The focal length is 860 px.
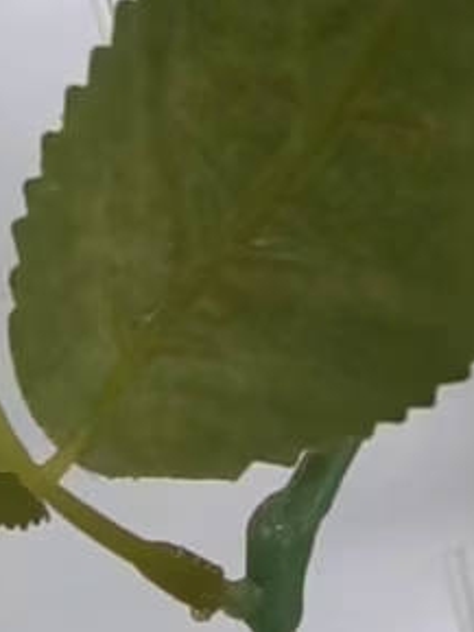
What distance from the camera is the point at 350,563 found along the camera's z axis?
0.242 m

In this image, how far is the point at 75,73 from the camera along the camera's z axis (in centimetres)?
23.4

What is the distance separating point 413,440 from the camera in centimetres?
24.4

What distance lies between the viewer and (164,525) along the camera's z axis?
0.776ft

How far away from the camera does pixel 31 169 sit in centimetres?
23.2

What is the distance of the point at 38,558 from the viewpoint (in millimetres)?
234

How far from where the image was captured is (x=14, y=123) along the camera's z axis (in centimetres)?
23.2

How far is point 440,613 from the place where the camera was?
0.807ft

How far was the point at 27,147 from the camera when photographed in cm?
23.2
